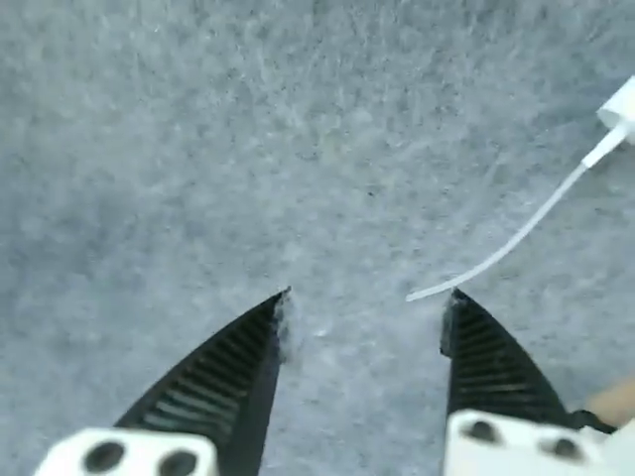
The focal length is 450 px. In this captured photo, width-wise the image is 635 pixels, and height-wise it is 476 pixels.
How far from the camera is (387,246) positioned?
0.200m

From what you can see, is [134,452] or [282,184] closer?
[134,452]

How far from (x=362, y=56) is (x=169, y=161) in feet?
0.306

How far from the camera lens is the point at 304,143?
7.35 inches

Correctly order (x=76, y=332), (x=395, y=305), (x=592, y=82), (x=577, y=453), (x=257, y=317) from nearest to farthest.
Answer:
(x=577, y=453) → (x=257, y=317) → (x=592, y=82) → (x=395, y=305) → (x=76, y=332)

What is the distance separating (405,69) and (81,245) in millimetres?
169

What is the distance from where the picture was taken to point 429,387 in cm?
22.5

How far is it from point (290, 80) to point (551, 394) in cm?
14.2

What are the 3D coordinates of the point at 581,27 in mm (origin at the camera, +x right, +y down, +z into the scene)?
(95, -75, 160)

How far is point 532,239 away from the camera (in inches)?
7.51

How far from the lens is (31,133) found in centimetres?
20.0

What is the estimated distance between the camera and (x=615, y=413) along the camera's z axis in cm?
21.4

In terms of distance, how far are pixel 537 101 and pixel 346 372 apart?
149mm

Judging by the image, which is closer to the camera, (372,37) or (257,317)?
(257,317)

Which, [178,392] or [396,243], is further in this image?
[396,243]

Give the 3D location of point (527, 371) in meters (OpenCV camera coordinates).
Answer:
(0.043, 0.028, 0.093)

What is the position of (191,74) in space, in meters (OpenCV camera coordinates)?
(-0.051, -0.066, 0.182)

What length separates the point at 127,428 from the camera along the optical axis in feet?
0.260

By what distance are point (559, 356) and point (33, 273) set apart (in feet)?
0.852

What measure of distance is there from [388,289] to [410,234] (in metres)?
0.029

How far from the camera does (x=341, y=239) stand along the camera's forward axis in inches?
7.91

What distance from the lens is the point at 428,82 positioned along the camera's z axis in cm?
17.3

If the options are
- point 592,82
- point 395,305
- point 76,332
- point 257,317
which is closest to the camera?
point 257,317
